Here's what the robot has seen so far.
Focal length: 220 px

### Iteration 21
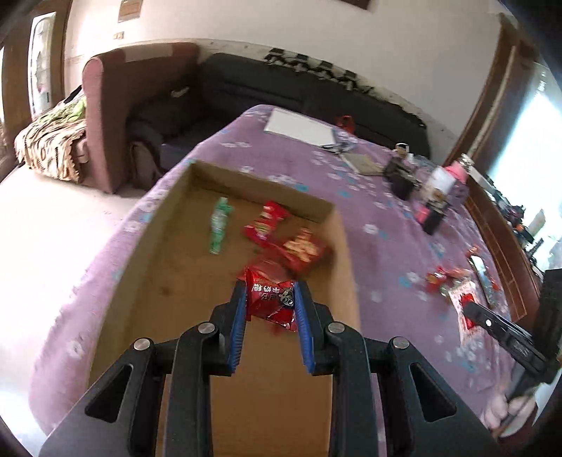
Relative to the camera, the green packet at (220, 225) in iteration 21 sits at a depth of 22cm.

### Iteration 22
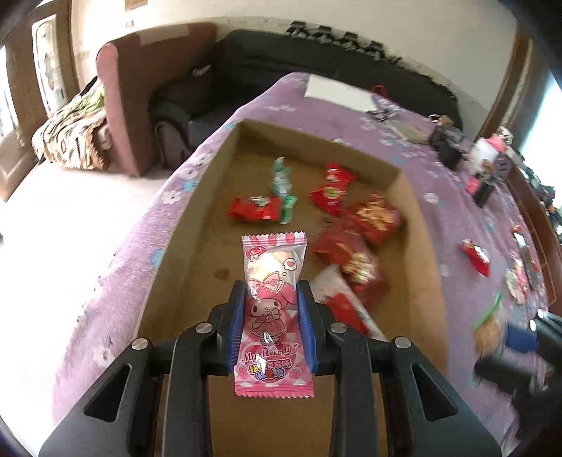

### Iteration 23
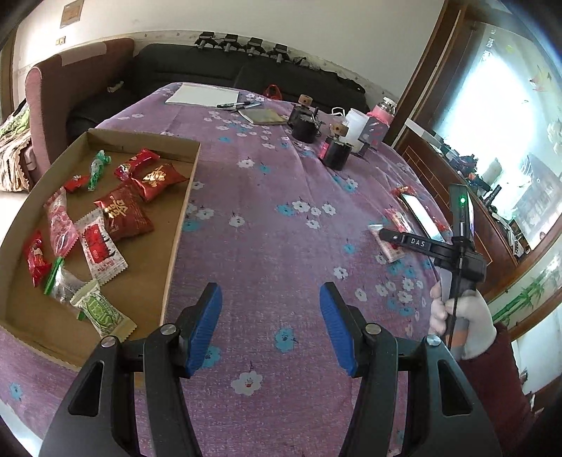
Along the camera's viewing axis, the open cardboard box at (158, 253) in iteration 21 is 19cm out.
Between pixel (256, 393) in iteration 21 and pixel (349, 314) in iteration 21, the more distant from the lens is pixel (349, 314) in iteration 21.
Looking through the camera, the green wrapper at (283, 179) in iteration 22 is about 19cm away.
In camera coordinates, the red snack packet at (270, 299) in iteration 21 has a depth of 11cm.
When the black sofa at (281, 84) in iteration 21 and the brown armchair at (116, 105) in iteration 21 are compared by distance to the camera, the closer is the brown armchair.
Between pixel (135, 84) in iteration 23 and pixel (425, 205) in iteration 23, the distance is 179cm.
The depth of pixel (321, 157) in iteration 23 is 42cm.
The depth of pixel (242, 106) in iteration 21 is 130cm.
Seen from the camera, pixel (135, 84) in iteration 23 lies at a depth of 105cm.
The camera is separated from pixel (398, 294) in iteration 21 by 26cm.
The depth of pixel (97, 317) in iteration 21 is 14cm.
